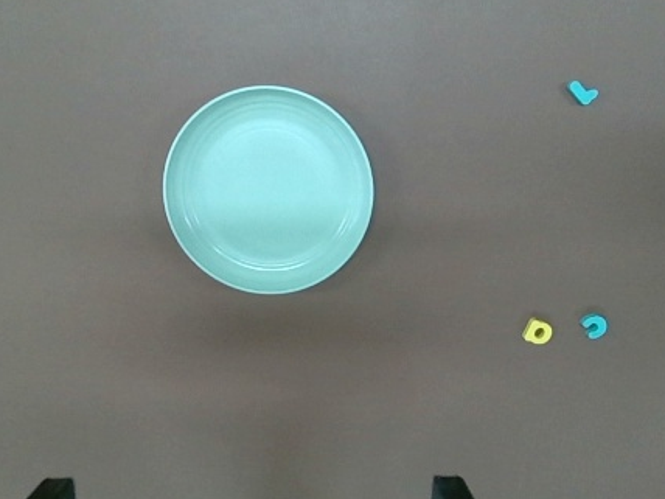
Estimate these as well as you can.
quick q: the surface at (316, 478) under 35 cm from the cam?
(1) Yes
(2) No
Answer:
(2)
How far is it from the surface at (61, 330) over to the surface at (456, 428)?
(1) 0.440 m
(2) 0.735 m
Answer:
(1)
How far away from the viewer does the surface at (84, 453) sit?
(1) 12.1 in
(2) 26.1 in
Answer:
(2)
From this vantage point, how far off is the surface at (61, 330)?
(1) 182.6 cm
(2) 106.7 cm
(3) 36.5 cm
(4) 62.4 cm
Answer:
(4)
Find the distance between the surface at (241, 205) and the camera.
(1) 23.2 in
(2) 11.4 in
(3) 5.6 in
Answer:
(1)
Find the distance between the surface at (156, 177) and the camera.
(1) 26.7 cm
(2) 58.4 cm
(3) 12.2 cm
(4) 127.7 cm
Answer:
(2)
